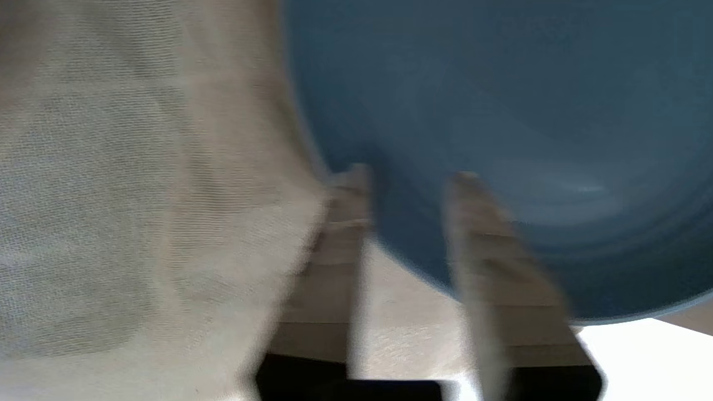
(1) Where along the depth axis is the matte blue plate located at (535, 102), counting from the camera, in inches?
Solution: Maybe 6.9 in.
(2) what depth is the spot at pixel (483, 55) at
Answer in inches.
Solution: I'd say 6.5 in.
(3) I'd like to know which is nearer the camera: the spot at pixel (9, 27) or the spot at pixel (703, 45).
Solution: The spot at pixel (9, 27), I think.
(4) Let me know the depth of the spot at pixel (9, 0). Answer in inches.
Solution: Roughly 5.4 in from the viewpoint.
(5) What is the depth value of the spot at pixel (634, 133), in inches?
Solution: That's 7.2 in.
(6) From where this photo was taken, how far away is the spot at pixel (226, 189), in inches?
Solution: I'd estimate 6.4 in.
